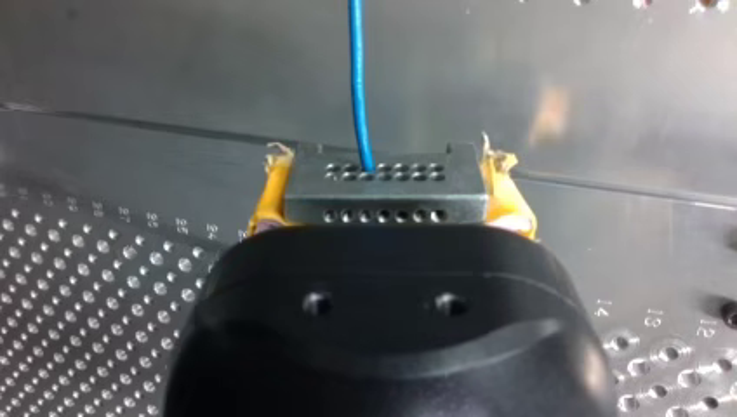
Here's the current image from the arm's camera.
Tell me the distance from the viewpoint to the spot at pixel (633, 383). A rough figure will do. About 9 inches from the camera.
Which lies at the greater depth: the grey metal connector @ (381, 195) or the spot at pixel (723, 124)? The spot at pixel (723, 124) is further away.
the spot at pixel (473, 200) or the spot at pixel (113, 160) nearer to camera The spot at pixel (473, 200).
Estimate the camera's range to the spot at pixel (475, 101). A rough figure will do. 8 inches, roughly.
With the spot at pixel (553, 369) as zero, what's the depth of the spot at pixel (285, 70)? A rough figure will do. It's 7 inches deeper.
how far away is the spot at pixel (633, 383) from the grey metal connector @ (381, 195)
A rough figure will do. It's about 7 inches.
